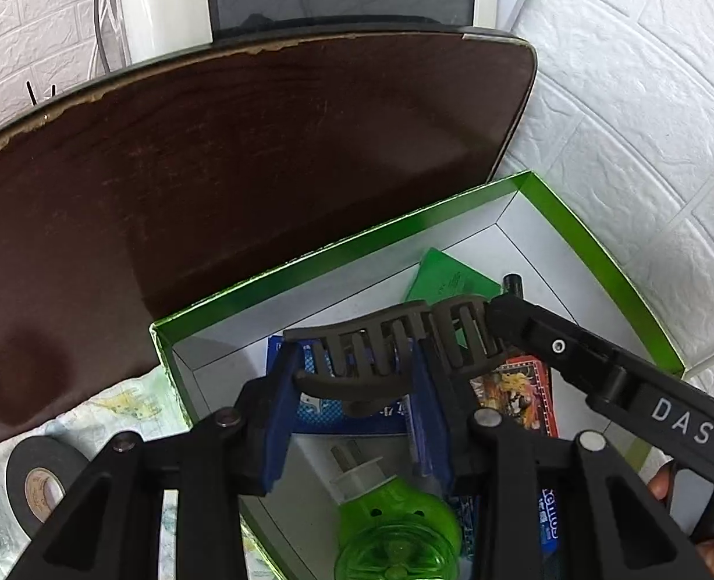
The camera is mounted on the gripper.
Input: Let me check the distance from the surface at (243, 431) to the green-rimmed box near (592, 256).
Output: 0.258 meters
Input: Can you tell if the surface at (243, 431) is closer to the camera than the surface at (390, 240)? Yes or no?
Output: yes
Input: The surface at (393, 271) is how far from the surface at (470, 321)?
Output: Roughly 0.109 meters.
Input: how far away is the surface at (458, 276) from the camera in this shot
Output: 0.232 meters.
